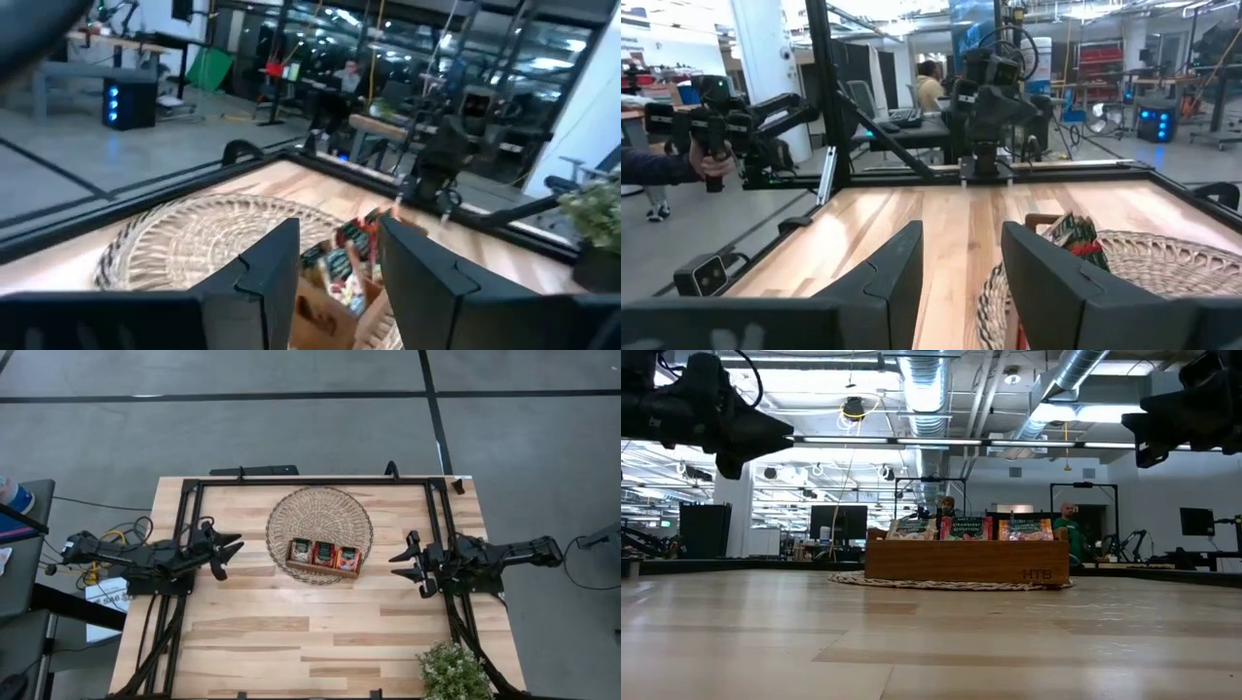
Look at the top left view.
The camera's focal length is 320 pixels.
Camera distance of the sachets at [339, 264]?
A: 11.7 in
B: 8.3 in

A: 11.7 in

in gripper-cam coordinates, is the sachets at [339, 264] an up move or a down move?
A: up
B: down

B: down

